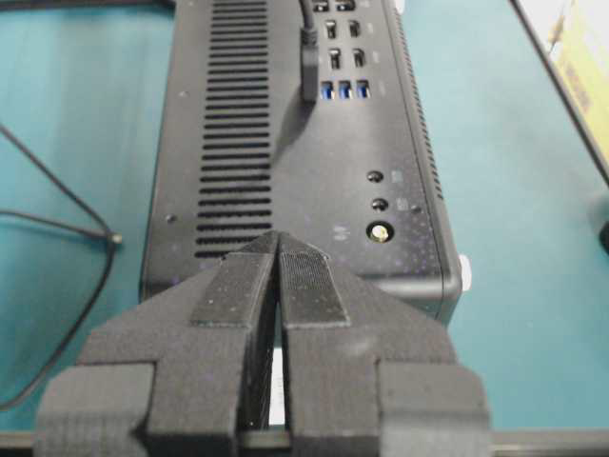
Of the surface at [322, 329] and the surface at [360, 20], the surface at [360, 20] is lower.
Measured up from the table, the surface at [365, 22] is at 195 millimeters.
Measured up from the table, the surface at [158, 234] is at 194 millimeters.
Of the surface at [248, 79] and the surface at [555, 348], the surface at [248, 79] is higher.
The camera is 378 millimeters above the table.
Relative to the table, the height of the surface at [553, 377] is 0 millimeters.
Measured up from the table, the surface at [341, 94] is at 192 millimeters.
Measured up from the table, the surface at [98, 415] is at 315 millimeters.
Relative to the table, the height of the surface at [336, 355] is 312 millimeters.
